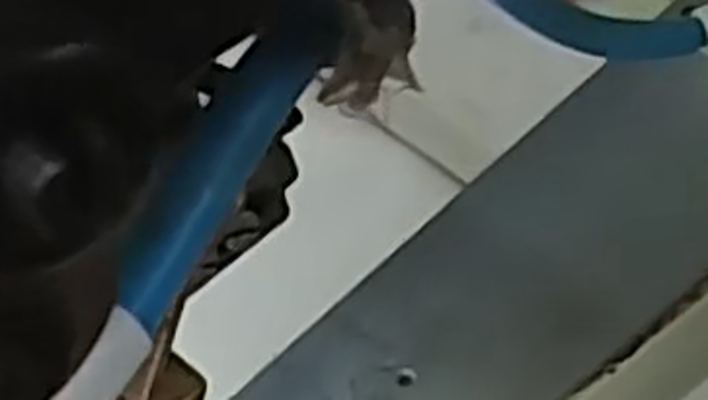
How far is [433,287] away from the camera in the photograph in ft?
0.837

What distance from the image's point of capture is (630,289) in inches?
9.70

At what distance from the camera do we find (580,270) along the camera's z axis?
25.1 centimetres

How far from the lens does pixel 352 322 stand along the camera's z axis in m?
0.253

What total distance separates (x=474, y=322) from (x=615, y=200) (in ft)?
0.134

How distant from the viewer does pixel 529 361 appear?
0.792 feet

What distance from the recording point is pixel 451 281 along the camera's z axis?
0.838ft

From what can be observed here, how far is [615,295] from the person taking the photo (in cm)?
24.6

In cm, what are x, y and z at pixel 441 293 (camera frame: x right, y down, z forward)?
(1.8, 1.9, 25.4)

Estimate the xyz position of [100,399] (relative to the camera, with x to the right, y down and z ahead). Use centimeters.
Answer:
(-2.3, 1.9, 12.0)

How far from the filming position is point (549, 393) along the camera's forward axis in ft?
0.778

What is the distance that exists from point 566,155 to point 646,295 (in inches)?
1.55

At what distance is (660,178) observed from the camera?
260mm

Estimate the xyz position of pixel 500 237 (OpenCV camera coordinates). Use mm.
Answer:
(30, 8, 260)
